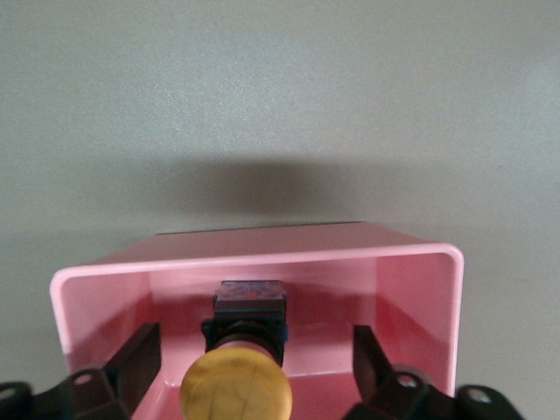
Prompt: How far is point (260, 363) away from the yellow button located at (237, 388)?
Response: 1.0 centimeters

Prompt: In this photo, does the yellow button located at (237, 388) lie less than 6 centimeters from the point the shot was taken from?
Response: no

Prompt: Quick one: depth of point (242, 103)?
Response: 17.4 centimeters

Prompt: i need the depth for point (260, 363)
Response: 11.3 centimeters

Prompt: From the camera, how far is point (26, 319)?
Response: 18.6 centimeters

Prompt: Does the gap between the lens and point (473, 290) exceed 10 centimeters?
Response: yes

